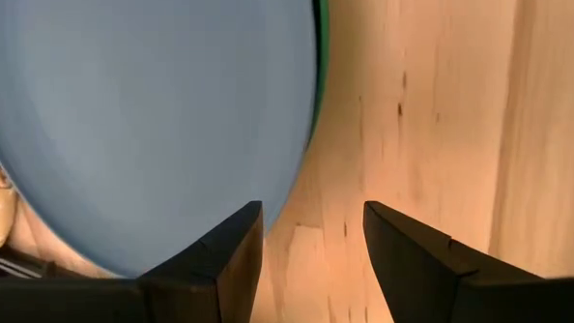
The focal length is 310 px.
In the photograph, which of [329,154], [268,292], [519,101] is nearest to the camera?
[519,101]

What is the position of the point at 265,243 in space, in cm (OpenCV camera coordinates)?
(-1.5, 5.7, 21.8)

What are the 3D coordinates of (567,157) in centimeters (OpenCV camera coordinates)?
(12.3, -0.2, 13.7)

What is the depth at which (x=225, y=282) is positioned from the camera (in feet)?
0.22

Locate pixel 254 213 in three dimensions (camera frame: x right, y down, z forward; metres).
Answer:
(-0.010, 0.016, 0.095)

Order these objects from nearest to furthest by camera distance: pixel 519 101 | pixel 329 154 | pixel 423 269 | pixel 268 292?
pixel 423 269 < pixel 519 101 < pixel 329 154 < pixel 268 292

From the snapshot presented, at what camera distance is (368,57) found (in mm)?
158

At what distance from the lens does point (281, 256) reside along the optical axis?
0.711 feet

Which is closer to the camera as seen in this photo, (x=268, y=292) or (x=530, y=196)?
(x=530, y=196)

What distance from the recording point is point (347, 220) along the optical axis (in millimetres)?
189

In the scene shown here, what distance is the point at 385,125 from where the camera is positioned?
6.47 inches

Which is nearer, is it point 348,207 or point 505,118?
point 505,118

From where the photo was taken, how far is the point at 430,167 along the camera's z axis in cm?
16.1

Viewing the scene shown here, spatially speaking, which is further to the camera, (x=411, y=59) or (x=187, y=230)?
(x=187, y=230)

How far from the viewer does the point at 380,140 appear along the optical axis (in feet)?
0.55

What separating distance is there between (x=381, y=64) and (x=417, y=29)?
0.02 meters

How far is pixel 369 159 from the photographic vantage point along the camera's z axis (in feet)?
0.57

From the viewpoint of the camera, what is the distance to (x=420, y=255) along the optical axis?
0.07 m

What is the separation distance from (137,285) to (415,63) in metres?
0.15

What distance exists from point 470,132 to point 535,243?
6.3cm

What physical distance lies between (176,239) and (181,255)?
0.17m

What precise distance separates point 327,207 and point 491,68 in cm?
11.0

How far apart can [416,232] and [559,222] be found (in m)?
0.12
